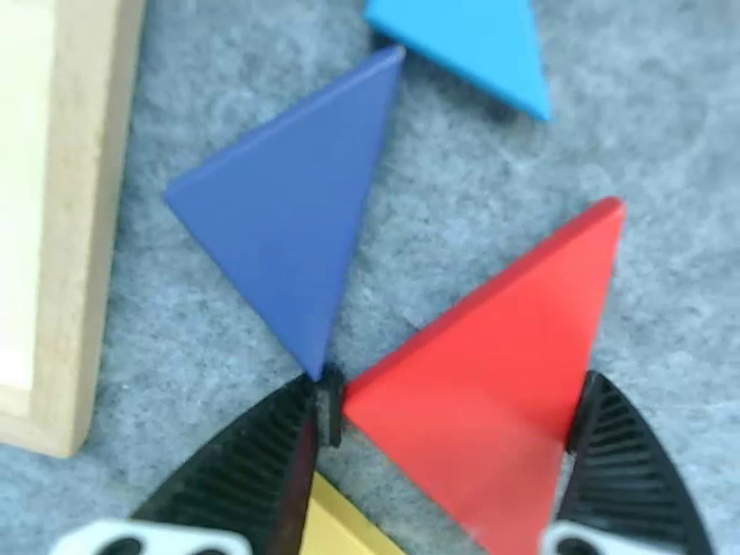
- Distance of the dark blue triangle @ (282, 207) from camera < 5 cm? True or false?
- false
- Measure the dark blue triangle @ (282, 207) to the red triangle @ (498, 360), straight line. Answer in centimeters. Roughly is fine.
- Roughly 5 cm.
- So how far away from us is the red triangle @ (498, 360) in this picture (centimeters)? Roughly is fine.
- 10 cm, roughly.
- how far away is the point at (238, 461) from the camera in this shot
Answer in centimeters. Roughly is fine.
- About 9 cm.
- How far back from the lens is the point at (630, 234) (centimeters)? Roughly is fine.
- Somewhere near 10 cm.
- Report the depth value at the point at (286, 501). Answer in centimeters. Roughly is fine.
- It's about 9 cm away.
